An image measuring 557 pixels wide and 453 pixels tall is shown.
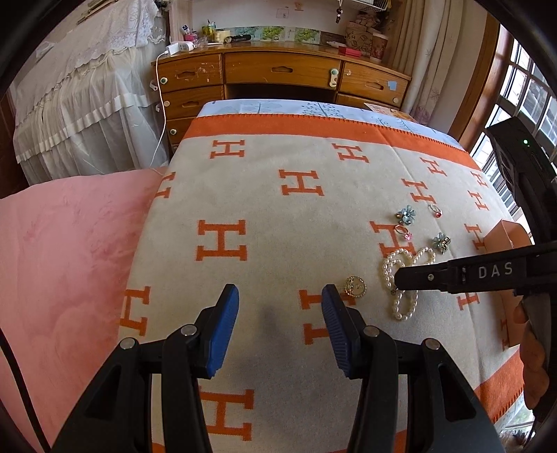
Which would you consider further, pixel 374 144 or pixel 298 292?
pixel 374 144

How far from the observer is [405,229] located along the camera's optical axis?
0.21m

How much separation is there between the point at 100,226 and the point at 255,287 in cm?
41.0

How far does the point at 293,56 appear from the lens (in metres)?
0.65

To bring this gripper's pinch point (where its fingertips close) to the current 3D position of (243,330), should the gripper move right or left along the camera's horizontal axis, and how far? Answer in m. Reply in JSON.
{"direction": "left", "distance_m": 0.025}

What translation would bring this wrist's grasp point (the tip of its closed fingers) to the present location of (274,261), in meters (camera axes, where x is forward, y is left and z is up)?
(0.052, 0.002, 0.013)

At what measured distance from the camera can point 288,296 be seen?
16.6 centimetres

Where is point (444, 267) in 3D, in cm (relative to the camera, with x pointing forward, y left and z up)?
(10.6, -10.8, -2.0)

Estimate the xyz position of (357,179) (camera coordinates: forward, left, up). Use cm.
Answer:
(24.9, -10.0, 7.1)

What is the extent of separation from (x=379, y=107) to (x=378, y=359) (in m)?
0.92

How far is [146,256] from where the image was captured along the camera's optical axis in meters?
0.18

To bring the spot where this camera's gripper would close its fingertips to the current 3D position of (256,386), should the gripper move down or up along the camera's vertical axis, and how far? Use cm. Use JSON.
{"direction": "down", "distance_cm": 7.3}

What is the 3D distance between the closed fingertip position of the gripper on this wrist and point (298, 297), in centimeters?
4.2

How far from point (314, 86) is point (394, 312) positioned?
935 mm

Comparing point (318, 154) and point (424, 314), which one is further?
point (318, 154)

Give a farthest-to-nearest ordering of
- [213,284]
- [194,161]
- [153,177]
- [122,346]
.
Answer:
1. [153,177]
2. [194,161]
3. [213,284]
4. [122,346]

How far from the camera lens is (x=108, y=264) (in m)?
0.30

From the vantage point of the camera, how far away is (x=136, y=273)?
167mm

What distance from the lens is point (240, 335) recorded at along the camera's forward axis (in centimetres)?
14.7

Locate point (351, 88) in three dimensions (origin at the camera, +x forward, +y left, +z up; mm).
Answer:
(743, -329, 653)

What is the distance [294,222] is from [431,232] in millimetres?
170

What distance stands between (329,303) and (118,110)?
1143 millimetres

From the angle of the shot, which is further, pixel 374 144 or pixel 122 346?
pixel 374 144

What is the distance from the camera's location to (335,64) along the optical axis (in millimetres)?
657

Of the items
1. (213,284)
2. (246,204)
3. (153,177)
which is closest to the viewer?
(213,284)

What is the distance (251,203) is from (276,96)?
0.86 meters

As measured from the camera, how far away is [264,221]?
20.5cm
